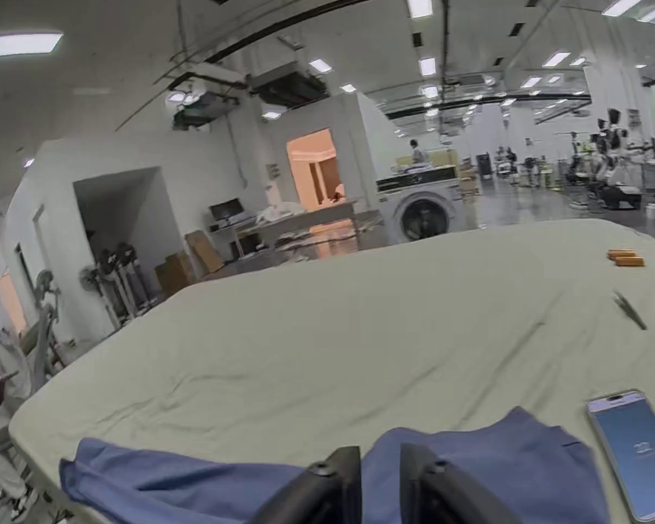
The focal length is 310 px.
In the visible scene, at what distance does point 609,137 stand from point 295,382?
17.905 ft

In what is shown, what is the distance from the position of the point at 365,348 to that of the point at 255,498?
303 mm

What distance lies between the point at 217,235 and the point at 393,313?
650.6cm

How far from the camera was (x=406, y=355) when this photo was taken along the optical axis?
44.4cm

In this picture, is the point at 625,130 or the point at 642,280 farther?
the point at 625,130

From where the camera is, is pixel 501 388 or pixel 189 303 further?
pixel 189 303

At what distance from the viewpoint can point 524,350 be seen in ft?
1.160

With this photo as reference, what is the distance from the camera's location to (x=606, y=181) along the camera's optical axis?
329.7 cm

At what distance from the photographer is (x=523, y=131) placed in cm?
632.3

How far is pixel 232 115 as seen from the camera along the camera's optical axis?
6.829 m

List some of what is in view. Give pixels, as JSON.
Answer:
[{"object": "phone", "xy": [642, 457]}, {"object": "shirt", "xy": [482, 477]}]

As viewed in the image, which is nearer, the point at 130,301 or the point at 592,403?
the point at 592,403

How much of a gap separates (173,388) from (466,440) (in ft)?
1.799

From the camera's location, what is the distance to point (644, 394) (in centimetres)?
18.2

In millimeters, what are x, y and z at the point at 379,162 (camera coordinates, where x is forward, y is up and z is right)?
(7151, 2391, 1159)

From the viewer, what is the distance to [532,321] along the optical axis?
0.411 meters

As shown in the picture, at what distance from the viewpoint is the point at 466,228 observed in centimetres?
211.1

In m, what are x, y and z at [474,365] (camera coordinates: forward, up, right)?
(0.364, -0.136, 0.195)
